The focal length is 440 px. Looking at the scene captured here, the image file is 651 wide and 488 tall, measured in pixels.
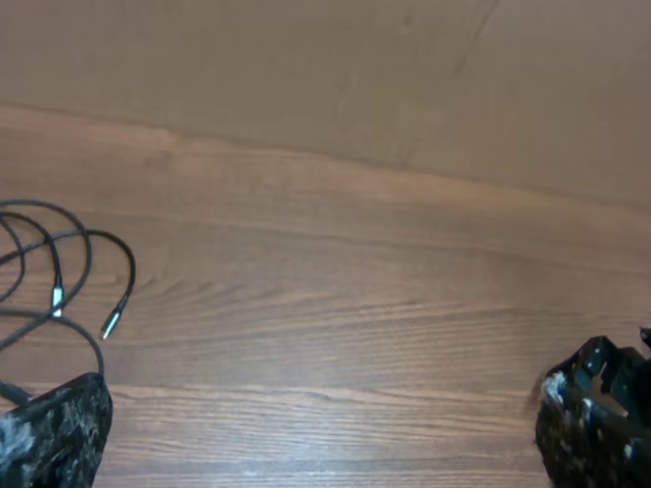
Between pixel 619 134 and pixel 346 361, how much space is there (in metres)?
0.60

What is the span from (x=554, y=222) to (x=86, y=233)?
723mm

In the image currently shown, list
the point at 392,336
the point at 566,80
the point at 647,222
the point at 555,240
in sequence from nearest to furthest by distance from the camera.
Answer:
1. the point at 392,336
2. the point at 566,80
3. the point at 555,240
4. the point at 647,222

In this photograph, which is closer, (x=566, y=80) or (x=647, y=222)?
(x=566, y=80)

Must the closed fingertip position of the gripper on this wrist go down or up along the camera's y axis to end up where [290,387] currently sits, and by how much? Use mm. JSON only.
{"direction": "down", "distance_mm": 118}

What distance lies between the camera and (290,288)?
541 mm

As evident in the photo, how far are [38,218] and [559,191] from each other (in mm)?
831

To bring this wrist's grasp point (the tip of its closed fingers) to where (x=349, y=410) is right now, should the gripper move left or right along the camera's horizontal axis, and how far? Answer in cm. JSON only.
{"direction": "right", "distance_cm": 2.6}

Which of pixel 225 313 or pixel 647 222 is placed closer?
pixel 225 313

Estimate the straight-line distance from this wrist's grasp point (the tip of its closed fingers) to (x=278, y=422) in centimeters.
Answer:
38.1

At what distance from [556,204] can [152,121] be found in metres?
0.70

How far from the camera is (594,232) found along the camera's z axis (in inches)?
30.75

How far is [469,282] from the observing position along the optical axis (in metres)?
0.63

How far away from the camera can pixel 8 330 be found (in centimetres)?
42.6

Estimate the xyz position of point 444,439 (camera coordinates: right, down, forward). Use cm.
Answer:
(13.0, 21.5, 47.8)

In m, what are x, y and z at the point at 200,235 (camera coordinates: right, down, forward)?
(-0.157, -0.011, 0.552)

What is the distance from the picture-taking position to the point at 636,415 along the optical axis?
44.0 centimetres

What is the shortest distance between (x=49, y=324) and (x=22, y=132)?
288 millimetres

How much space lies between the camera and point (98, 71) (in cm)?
57.0

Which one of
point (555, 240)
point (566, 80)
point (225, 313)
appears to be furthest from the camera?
point (555, 240)

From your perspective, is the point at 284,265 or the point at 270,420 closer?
the point at 270,420

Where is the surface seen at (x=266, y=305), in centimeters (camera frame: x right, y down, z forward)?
(-6.9, 7.2, 51.8)

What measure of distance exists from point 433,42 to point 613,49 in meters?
0.26

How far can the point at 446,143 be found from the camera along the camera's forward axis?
0.71 meters

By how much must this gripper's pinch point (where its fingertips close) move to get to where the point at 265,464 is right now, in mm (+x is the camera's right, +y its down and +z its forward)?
(-57, 176, 323)

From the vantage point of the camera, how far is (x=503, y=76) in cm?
61.9

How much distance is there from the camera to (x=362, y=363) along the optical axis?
50.7 centimetres
